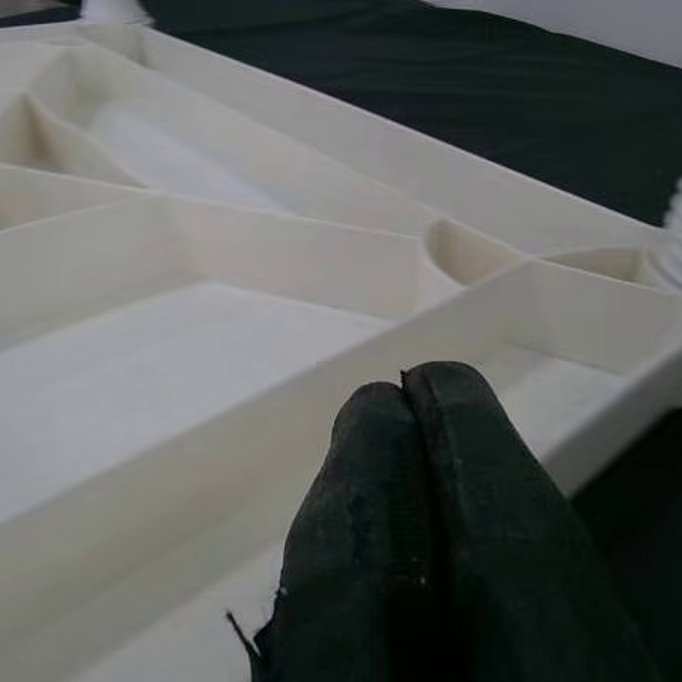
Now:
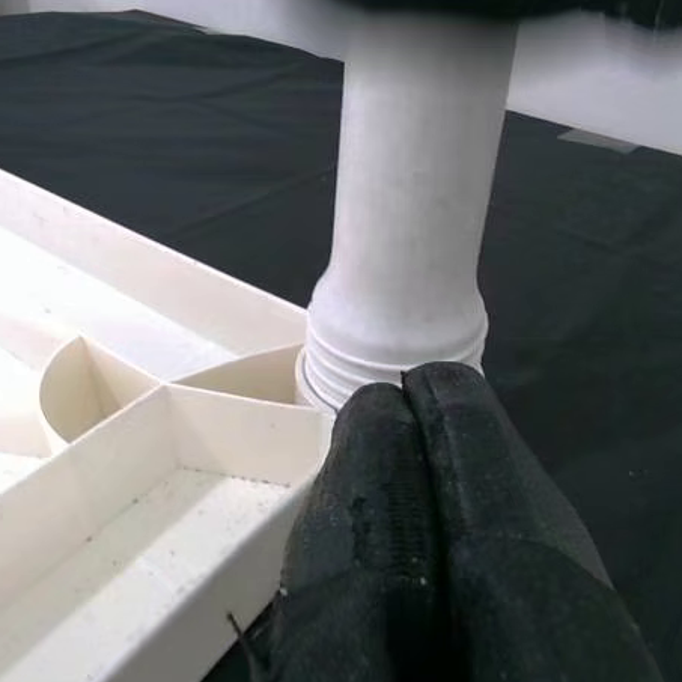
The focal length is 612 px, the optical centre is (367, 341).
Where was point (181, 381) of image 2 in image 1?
[545, 258]
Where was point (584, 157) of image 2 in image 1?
out of view
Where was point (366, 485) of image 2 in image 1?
on the gripper
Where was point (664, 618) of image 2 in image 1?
out of view
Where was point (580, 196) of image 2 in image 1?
out of view
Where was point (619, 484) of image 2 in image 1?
out of view
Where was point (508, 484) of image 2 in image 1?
on the gripper
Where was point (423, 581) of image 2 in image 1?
on the gripper
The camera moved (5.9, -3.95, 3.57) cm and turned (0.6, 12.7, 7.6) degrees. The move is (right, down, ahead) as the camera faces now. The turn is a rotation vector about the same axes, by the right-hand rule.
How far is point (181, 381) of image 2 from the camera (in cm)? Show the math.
Match in image 1: (545, 258)
Lens distortion: small
Without the rotation = (545, 258) rotated by (-0.6, -12.7, -7.6) degrees = (393, 254)
Shift in x = 393 - 181 = 212 px
Pixels from centre = 393 - 367 = 26 px
Depth = (focal length × move right - pixels from centre × move ahead) / shift = (612 × 5.9 - 26 × 3.57) / 212 = (3610.8 - 92.82) / 212 = 3517.98 / 212 = 16.6 cm
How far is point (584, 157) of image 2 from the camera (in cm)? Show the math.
Match in image 1: out of view, so can't triangulate
Depth by eye ≈ 46.9 cm
